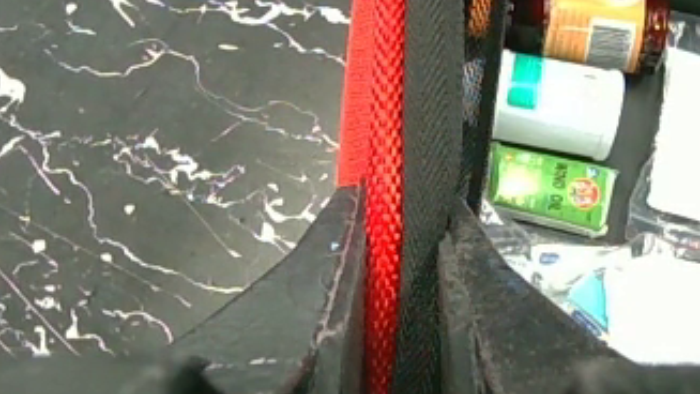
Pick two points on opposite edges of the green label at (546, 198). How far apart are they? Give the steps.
Real size ≈ 3.3 cm
Opposite edges: (542, 223), (555, 156)
Apparent size = √((555 - 542)² + (223 - 156)²) = 68 px
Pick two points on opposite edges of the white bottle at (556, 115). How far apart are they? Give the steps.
Real size ≈ 4.3 cm
Opposite edges: (550, 149), (566, 63)
Apparent size = √((566 - 550)² + (149 - 63)²) = 87 px
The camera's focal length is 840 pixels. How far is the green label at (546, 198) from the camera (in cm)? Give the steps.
Depth = focal length × real size / apparent size = 840 × 3.3 / 68 = 40.8 cm
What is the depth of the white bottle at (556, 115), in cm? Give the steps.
Depth = focal length × real size / apparent size = 840 × 4.3 / 87 = 41.5 cm
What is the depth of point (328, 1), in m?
0.48
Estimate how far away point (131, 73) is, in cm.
46.3
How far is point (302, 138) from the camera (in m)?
0.45
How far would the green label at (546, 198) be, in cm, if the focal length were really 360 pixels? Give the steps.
Depth = focal length × real size / apparent size = 360 × 3.3 / 68 = 17.5 cm
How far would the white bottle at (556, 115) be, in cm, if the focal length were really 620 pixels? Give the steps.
Depth = focal length × real size / apparent size = 620 × 4.3 / 87 = 30.6 cm
